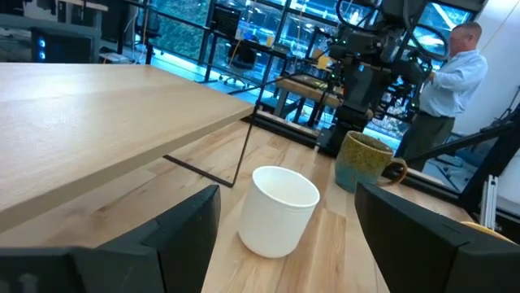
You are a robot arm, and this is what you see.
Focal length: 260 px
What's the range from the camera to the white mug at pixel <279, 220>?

roughly 29.7 cm

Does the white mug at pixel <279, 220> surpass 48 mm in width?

yes

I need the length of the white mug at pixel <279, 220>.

roughly 11.6 cm

